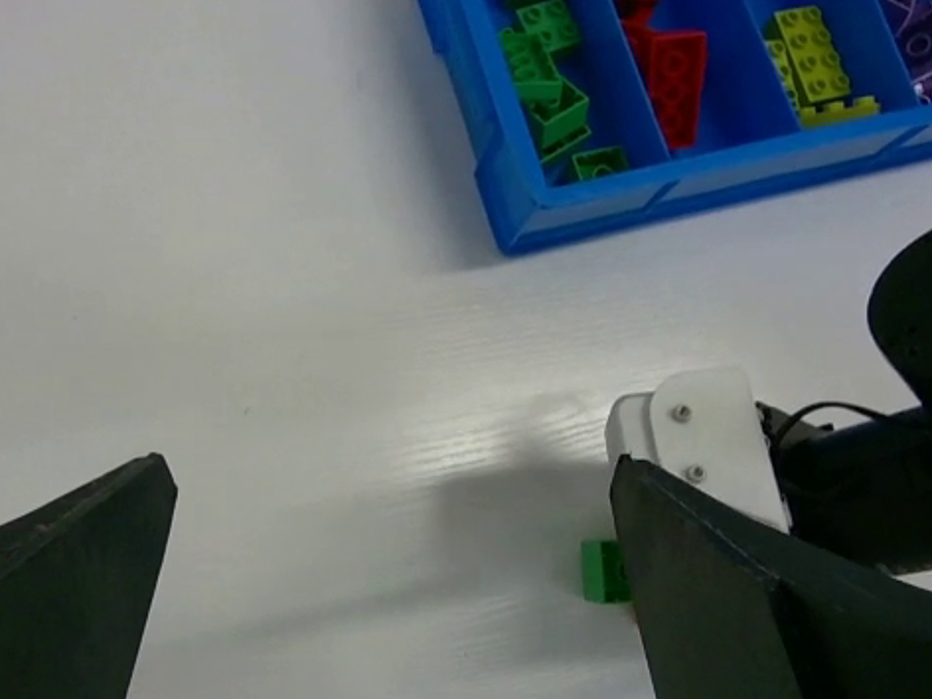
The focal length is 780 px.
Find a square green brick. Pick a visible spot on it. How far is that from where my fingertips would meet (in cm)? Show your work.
Where the fingertips would meet: pixel (388, 472), depth ≈ 14.9 cm
Square green brick: pixel (595, 158), depth ≈ 44.3 cm
Ahead = object depth - fingertip depth = 44.3 - 14.9 = 29.4 cm
Right of the fingertips ≈ 10.5 cm
Down from the fingertips ≈ -14.3 cm
Distance = √(ahead² + right² + down²) = √(29.4² + 10.5² + (-14.3)²) = 34.3 cm
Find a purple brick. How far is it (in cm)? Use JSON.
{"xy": [927, 48], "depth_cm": 48.8}
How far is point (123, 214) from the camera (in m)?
0.421
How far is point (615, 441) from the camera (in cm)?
24.9
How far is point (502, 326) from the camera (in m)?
0.439
